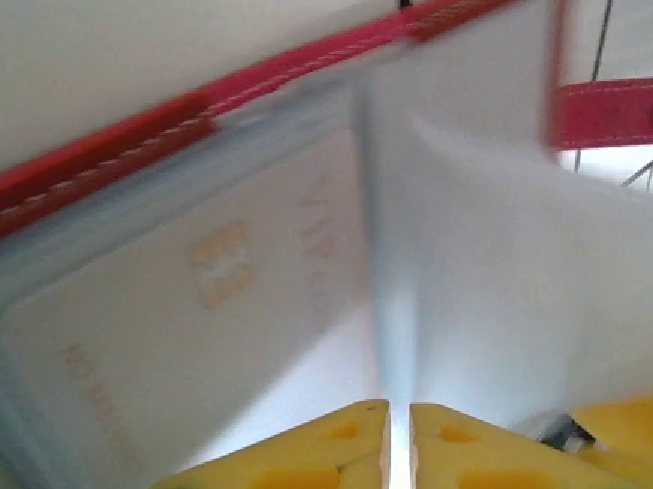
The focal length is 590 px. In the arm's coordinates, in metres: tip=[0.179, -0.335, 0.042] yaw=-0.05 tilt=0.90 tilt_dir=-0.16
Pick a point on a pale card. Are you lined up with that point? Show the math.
Pale card: pixel (201, 286)
Spot straight below the gripper: (297, 361)
Offset right in the picture ≈ -0.014 m
Offset up in the picture ≈ 0.025 m
Picture right, in the arm's axes = (cos(yaw), sin(yaw)) = (cos(-0.05), sin(-0.05)) = (0.999, -0.050)
Picture up, in the arm's axes = (-sin(yaw), cos(yaw)) = (0.050, 0.999)
Move = offset right * picture right + offset up * picture up = -0.014 * (0.999, -0.050) + 0.025 * (0.050, 0.999) = (-0.013, 0.026) m
Target = tip + move = (0.179, -0.335) + (-0.013, 0.026) = (0.166, -0.309) m
Distance to move = sqrt((-0.013)^2 + 0.026^2) = 0.029 m
Lined up (within 0.02 m)? 0.029 >= 0.02, so no
